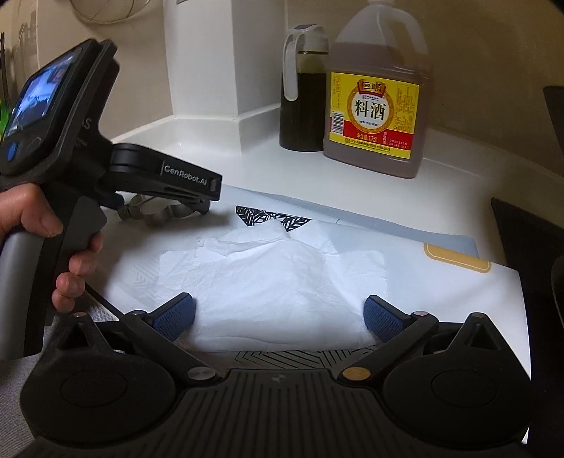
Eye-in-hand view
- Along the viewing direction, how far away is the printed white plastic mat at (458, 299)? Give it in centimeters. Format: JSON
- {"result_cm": 13.1}
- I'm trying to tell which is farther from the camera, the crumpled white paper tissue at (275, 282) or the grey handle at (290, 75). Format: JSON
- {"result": "grey handle"}
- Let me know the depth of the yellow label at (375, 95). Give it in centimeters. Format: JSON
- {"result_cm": 26.6}
